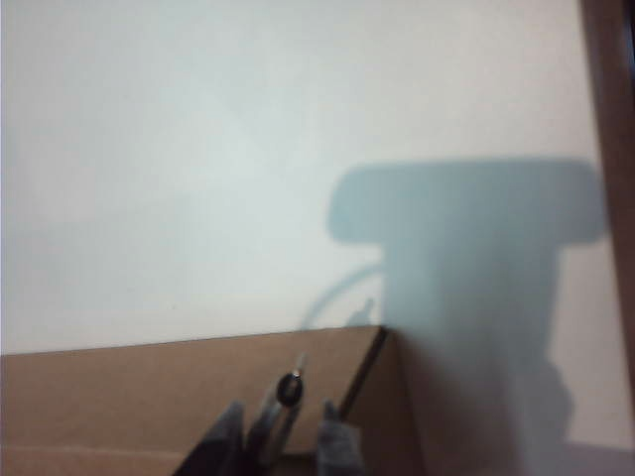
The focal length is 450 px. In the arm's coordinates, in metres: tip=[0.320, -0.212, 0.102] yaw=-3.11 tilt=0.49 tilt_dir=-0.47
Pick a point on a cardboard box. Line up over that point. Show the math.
Cardboard box: pixel (120, 411)
Spot straight below the gripper: (387, 297)
Error right in the image ~ -0.072 m
Error up in the image ~ -0.035 m
Image right, in the arm's axes = (cos(yaw), sin(yaw)) = (cos(-3.11), sin(-3.11)) = (-1.000, -0.032)
Image up, in the arm's axes = (-sin(yaw), cos(yaw)) = (0.032, -1.000)
Move = error right * image right + error up * image up = -0.072 * (-1.000, -0.032) + (-0.035) * (0.032, -1.000) = (0.071, 0.037) m
Goal = tip + move = (0.320, -0.212) + (0.071, 0.037) = (0.391, -0.175) m
Length of the move = sqrt(0.071**2 + 0.037**2) = 0.080 m
Already lined up (within 0.02 m)? 0.080 >= 0.02, so no
